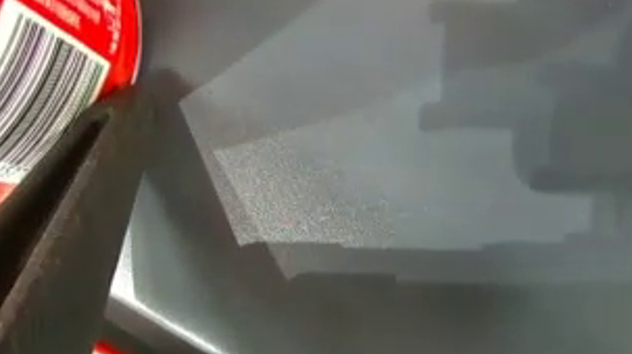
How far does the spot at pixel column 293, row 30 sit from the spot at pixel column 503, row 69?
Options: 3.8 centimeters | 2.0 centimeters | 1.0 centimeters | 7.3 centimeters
3.8 centimeters
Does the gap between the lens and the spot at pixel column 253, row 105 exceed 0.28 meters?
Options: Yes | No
No
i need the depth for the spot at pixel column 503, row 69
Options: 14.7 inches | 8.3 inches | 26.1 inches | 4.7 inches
4.7 inches
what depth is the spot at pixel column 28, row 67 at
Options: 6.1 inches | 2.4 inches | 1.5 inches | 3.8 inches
3.8 inches
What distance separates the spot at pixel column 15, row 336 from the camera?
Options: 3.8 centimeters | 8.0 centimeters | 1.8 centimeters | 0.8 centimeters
8.0 centimeters
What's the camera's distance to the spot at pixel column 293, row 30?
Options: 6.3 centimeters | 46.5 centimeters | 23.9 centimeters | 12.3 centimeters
12.3 centimeters
